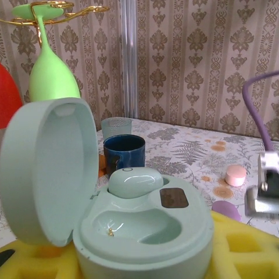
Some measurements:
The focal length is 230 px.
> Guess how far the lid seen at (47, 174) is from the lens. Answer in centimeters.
6.9cm
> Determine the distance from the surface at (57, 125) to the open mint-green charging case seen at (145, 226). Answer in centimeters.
4.3cm
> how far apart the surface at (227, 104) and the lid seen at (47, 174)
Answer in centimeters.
79.4cm
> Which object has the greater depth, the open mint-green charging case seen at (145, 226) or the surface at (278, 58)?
The surface at (278, 58)
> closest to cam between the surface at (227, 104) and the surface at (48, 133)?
The surface at (48, 133)
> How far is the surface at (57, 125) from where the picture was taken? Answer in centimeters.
7.6cm
